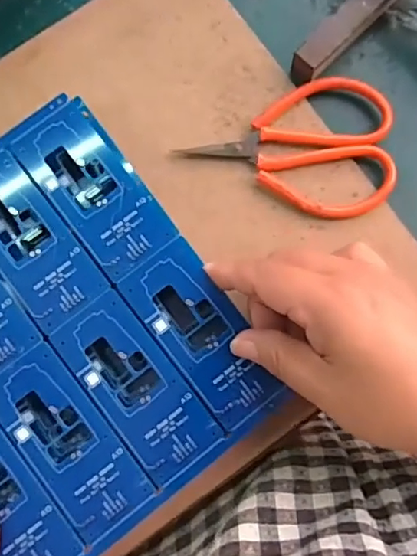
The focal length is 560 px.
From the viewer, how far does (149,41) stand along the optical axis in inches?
12.30

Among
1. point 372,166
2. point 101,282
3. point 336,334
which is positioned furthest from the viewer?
point 372,166

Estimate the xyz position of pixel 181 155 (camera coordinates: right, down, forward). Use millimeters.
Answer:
(-15, -68, 306)

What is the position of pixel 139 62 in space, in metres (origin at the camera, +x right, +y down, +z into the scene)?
(-0.039, -0.123, 0.311)

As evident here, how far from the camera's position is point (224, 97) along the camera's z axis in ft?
1.01

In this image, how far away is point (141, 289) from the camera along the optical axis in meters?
0.28

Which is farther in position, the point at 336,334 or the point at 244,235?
the point at 244,235

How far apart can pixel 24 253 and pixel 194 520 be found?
16.5 centimetres

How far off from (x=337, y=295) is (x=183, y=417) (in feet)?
0.33

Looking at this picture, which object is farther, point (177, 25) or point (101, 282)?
point (177, 25)

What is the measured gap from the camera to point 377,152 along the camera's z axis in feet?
0.98

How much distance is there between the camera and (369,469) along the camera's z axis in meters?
0.28

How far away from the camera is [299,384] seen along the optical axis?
0.24 metres

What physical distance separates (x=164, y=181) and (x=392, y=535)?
8.00 inches

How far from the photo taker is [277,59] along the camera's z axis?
314 millimetres

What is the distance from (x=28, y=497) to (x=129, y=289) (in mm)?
107

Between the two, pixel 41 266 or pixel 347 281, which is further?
pixel 41 266

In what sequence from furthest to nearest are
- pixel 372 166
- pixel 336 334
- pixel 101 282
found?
pixel 372 166 → pixel 101 282 → pixel 336 334

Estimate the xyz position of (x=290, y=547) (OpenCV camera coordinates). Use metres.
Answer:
(0.036, 0.116, 0.245)

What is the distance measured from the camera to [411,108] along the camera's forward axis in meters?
0.31

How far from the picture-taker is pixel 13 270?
10.85 inches

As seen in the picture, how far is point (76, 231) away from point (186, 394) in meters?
0.10

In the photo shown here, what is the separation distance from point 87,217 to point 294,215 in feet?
0.36
